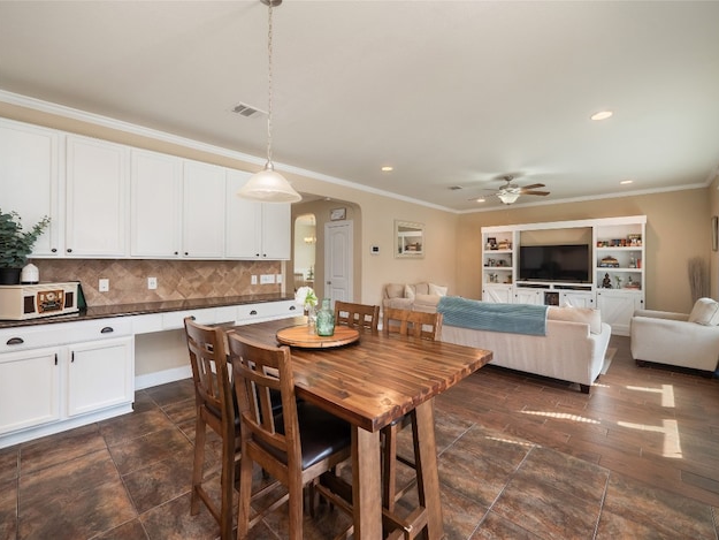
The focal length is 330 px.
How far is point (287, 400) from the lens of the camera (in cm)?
116

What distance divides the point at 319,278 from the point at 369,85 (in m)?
4.51

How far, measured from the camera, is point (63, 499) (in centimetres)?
185

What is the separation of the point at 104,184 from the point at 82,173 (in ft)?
0.53

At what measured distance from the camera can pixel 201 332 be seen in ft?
4.96

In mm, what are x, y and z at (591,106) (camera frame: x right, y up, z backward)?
(2008, 1412, -2810)

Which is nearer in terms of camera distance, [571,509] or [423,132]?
[571,509]

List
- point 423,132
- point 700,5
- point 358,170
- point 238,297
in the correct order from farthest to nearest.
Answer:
point 358,170 → point 238,297 → point 423,132 → point 700,5

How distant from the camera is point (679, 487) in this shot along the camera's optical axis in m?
1.93

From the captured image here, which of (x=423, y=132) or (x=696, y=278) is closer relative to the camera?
(x=423, y=132)

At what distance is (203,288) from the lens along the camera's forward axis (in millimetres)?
3832

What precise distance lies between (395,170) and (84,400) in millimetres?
4254

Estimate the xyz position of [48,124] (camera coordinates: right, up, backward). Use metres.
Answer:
(-2.66, 1.24, -2.81)

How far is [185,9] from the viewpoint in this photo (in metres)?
1.79

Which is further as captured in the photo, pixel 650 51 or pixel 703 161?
pixel 703 161

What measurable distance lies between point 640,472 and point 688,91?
2.87 meters

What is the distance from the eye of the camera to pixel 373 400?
1123 millimetres

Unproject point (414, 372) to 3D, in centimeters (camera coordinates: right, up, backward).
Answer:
(24, -44, -141)

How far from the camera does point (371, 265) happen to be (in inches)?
230

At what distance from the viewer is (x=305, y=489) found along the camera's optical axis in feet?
6.30

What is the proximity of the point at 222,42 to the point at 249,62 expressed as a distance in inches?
8.7

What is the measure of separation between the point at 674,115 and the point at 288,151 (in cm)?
388

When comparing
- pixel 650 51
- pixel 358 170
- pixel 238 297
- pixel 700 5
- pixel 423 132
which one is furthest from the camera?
pixel 358 170
